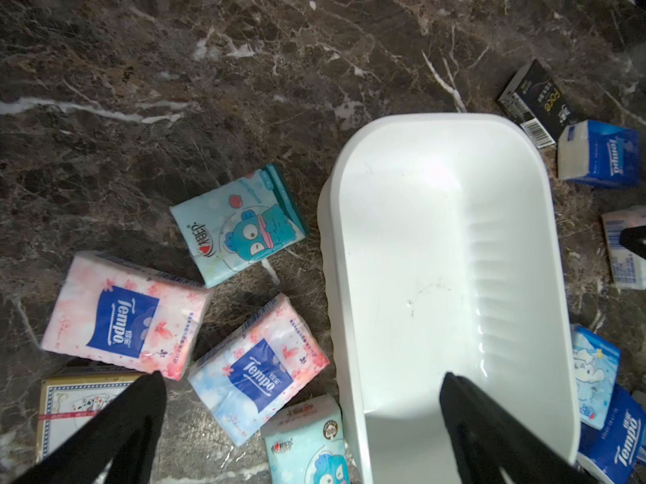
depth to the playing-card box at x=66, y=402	146 millimeters
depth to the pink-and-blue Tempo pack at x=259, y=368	169 millimeters
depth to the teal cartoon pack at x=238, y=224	167 millimeters
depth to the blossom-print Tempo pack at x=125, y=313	146 millimeters
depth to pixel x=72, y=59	164 millimeters
